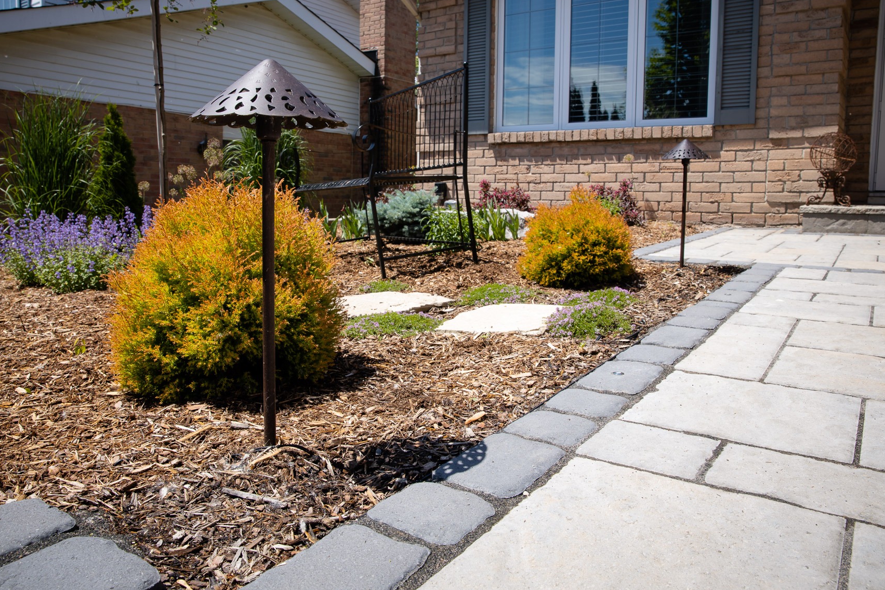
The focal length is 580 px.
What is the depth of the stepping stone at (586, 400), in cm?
193.5
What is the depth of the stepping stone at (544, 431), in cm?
174.6
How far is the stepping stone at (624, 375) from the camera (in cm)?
216.6
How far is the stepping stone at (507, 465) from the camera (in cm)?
151.1
